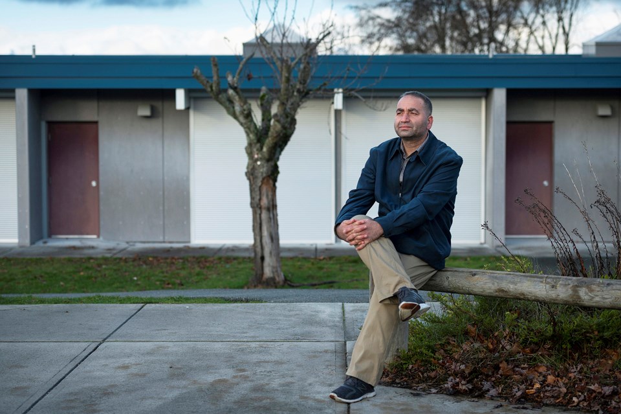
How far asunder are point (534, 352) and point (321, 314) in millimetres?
2479

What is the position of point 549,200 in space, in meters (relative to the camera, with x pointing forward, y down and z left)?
(17.61, -0.15, -5.69)

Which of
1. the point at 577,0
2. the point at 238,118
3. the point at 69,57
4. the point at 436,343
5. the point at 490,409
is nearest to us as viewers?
the point at 490,409

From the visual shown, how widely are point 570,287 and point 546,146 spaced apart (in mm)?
13575

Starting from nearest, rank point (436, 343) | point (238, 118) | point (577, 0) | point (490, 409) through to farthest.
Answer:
point (490, 409), point (436, 343), point (238, 118), point (577, 0)

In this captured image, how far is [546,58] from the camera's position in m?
16.0

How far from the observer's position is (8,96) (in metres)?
17.3

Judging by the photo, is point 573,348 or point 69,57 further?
point 69,57

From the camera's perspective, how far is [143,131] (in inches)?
680

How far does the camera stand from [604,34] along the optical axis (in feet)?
60.2

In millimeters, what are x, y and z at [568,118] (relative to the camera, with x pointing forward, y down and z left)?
(17266, -2053, -6015)

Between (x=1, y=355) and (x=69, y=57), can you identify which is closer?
(x=1, y=355)

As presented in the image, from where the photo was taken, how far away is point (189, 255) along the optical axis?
49.9 feet

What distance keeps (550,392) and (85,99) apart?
48.7 ft

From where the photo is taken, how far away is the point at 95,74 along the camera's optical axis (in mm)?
16219

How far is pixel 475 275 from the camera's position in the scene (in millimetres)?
5043

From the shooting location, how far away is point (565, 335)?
4992 millimetres

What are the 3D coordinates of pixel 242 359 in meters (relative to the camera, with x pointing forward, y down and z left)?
(5.48, 1.13, 0.51)

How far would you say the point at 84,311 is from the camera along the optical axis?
7.30 metres

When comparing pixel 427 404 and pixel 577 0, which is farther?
pixel 577 0

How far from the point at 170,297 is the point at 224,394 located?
396cm

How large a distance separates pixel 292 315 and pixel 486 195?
10.9m

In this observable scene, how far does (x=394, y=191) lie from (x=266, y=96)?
6768 mm
